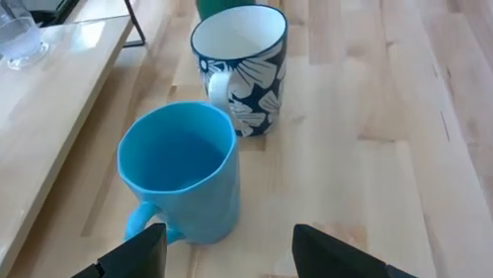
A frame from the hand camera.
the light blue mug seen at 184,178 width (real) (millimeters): 86
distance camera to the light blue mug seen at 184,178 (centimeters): 30.8
